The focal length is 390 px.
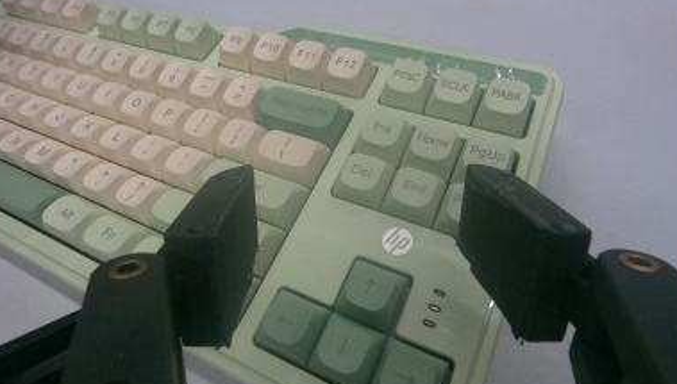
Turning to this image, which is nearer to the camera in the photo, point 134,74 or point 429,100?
point 429,100

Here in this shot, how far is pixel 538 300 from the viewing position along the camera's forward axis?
73 mm

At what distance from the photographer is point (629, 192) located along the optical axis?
0.158m

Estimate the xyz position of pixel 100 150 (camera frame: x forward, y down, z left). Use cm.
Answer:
(16.5, -1.8, 10.2)

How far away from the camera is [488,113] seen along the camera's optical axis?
14.0 cm

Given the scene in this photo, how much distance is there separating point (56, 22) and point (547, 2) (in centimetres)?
28.6

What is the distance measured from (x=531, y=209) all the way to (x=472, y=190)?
0.018 metres

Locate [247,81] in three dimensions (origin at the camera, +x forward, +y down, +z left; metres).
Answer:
(0.165, -0.047, 0.039)

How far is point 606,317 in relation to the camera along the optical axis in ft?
0.204

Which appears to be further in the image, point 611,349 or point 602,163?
point 602,163

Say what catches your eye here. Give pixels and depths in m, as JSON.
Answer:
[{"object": "Backspace key", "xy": [302, 111], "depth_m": 0.153}, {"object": "white logo", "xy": [397, 242], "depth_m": 0.127}, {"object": "arrow keys", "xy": [347, 325], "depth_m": 0.111}]

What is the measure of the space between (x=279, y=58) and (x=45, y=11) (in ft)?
0.526

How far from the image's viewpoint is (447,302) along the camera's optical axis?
115 millimetres

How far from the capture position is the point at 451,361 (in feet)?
0.356

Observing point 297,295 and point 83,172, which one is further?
point 83,172

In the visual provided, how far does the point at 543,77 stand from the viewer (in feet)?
0.507

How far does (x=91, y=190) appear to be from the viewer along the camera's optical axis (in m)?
0.149

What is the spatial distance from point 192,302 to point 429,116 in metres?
0.112
